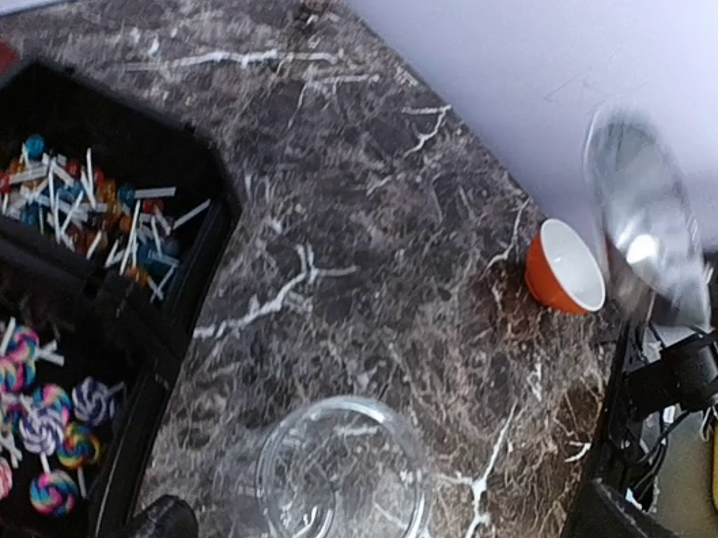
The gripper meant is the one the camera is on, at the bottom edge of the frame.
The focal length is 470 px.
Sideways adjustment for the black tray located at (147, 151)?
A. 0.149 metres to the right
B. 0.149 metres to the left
B.

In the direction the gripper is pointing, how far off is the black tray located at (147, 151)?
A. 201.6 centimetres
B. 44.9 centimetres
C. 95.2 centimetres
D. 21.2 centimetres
D.

